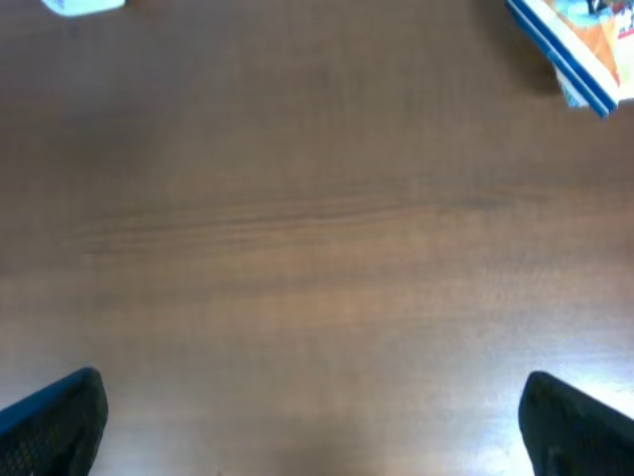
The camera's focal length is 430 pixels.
Operator: Measure the sideways offset of the snack bag at pixel (633, 48) from the jaws.
[A] 11.1 inches to the right
[B] 11.1 inches to the left
Robot: A
Operator: quick one: wrist camera frame, up or down for the fingers to point at the snack bag at pixel (633, 48)
[A] up
[B] down
Robot: A
Operator: Find the distance between the snack bag at pixel (633, 48) and the camera.
[A] 14.7 inches
[B] 6.9 inches
Robot: A
